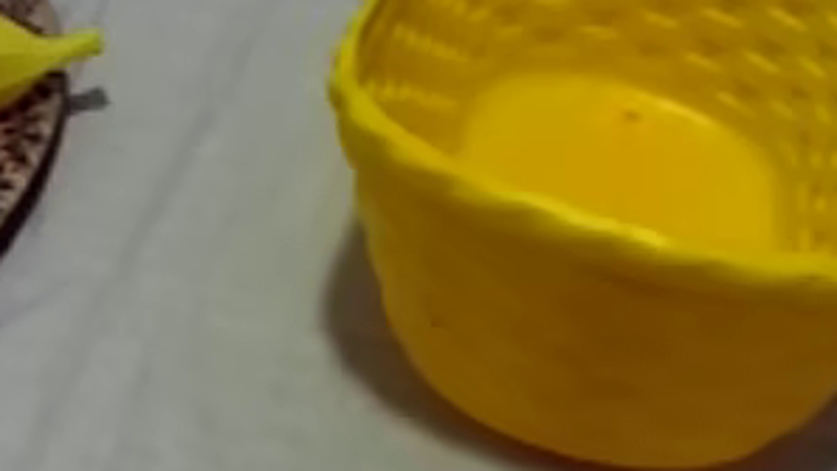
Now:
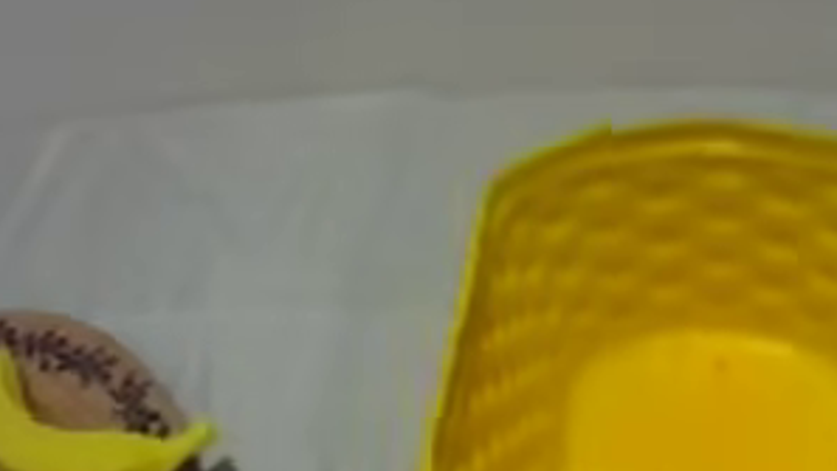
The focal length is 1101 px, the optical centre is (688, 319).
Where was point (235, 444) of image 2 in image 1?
[111, 79]
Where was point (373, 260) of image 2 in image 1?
out of view
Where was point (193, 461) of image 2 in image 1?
[65, 76]
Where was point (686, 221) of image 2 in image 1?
out of view
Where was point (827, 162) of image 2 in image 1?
out of view
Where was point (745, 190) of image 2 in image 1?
out of view
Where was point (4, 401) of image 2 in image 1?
out of view
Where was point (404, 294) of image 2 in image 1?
out of view
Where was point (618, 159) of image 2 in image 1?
out of view
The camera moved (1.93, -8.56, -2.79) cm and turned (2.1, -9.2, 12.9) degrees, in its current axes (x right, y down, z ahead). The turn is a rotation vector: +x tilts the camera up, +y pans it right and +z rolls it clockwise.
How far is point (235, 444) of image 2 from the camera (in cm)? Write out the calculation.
In image 1: (111, 79)
Lens distortion: too large to triangulate
Estimated depth: about 43.2 cm
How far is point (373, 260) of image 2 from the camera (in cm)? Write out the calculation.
In image 1: out of view, so can't triangulate
Estimated depth: about 51.5 cm
